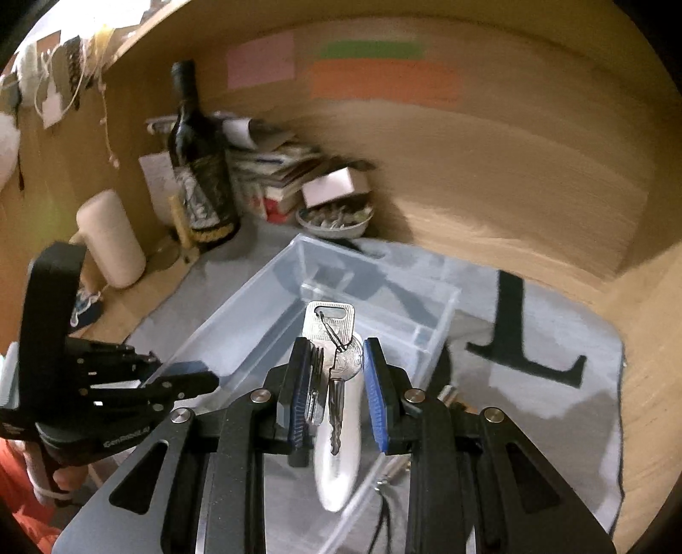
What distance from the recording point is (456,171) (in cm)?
30.6

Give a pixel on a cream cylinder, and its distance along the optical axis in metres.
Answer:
[111,238], 0.281 metres

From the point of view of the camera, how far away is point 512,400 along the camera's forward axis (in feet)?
0.639

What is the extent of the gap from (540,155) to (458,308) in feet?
0.756

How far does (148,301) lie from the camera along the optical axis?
0.314 metres

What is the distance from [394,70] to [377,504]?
45.6 cm

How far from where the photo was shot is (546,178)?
0.786 feet

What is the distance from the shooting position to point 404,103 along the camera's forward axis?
27.8cm

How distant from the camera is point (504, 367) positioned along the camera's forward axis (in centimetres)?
22.2

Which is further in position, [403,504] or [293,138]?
[293,138]

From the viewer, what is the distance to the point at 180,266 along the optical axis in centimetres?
37.1

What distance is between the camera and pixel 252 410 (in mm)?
71

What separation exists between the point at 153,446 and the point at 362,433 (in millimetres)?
175

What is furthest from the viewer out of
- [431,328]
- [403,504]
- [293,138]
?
[293,138]

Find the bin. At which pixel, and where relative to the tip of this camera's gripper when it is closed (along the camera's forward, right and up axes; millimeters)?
(255, 324), offset (114, -76, -3)

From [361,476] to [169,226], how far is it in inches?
19.96

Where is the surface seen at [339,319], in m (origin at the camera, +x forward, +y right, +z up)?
(0.136, 0.002, -0.019)

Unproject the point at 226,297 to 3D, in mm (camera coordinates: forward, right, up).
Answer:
(304, -132, -18)

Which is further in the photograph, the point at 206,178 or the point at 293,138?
the point at 293,138
